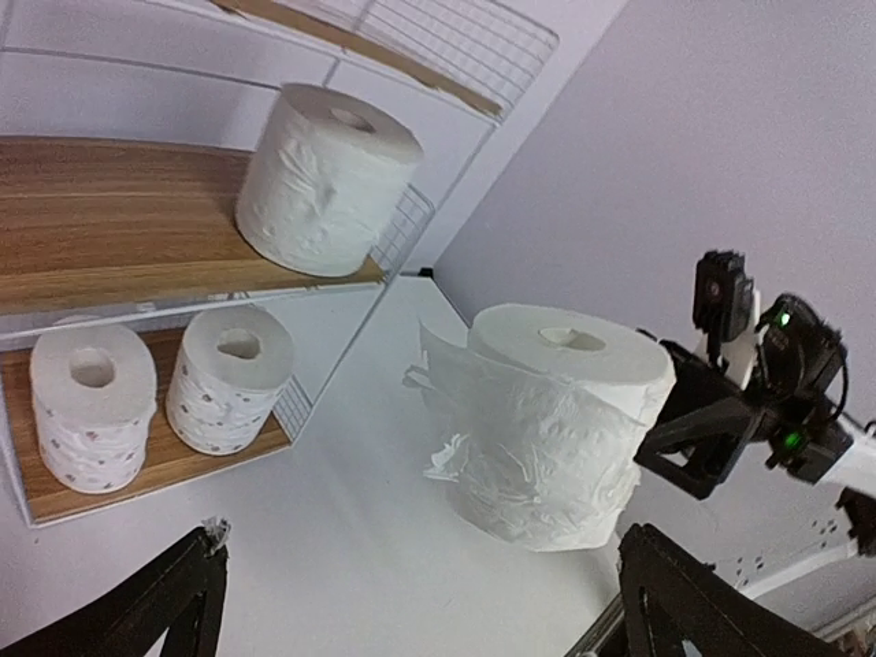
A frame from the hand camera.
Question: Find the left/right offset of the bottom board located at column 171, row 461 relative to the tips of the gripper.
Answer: Left: 24.7 cm

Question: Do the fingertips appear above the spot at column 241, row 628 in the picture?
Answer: Yes

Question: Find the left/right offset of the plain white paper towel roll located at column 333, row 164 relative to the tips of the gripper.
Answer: Left: 5.5 cm

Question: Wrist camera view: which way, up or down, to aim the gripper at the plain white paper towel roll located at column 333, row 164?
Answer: Up

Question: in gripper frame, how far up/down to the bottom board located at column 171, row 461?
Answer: Down: 20.4 cm

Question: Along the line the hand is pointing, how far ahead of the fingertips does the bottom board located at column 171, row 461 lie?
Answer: About 23.5 cm

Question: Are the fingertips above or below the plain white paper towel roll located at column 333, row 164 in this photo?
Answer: Below

